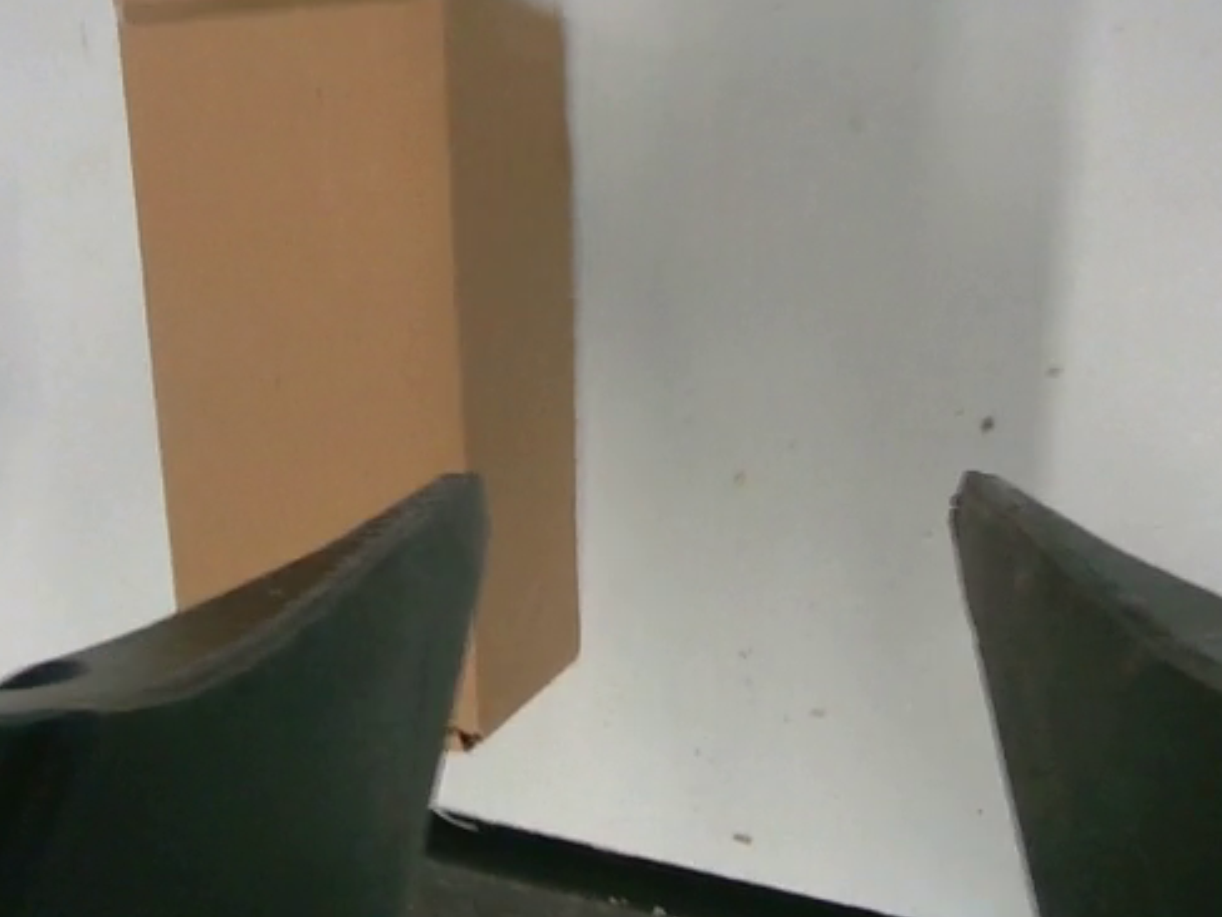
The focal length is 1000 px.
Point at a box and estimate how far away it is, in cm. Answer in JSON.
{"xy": [349, 134], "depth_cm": 22.3}
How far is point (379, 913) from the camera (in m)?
0.102
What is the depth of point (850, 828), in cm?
26.8
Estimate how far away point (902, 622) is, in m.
0.255
